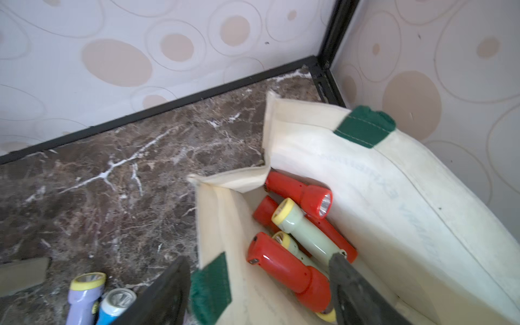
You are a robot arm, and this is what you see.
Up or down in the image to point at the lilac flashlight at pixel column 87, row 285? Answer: Down.
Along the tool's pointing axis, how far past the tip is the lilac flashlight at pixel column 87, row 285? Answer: 123 mm.
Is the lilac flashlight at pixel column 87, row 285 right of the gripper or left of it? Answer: Left.
